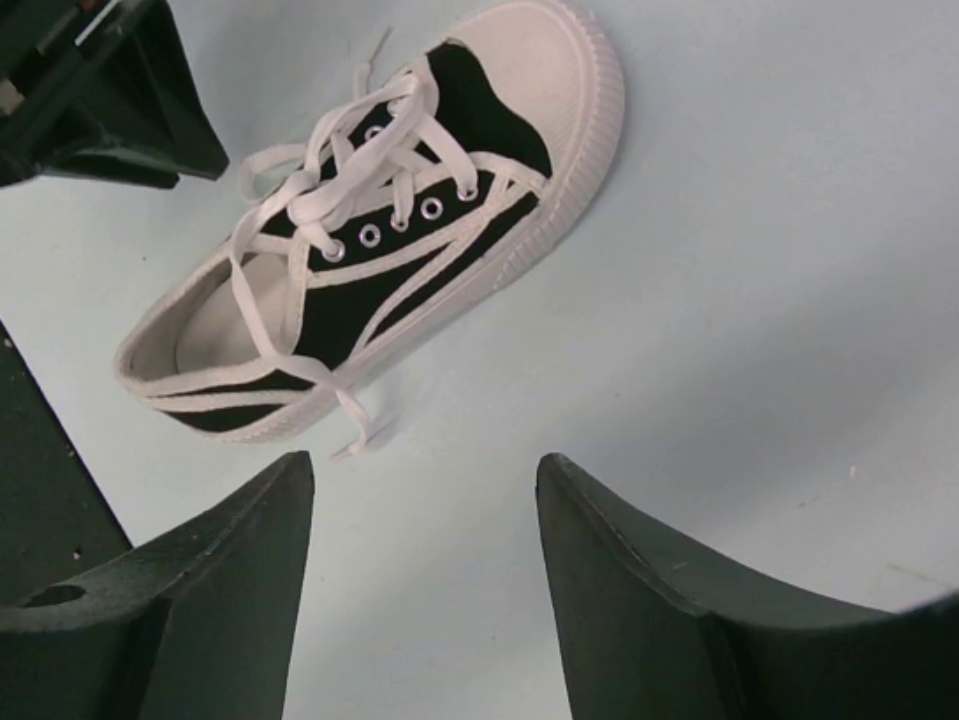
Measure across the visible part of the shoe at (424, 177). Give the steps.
Actual size ≈ 23.2 cm
Opposite edges: (189, 425), (583, 12)
Apparent size = √((583 − 189)² + (425 − 12)²) = 571 px
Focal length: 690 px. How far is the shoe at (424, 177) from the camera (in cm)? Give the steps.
Depth = focal length × actual size / apparent size = 690 × 23.2 / 571 = 28.0 cm
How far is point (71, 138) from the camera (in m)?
0.235
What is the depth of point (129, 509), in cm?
37.4
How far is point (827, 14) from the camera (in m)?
0.277
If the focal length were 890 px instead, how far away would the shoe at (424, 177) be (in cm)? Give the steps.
Depth = focal length × actual size / apparent size = 890 × 23.2 / 571 = 36.2 cm
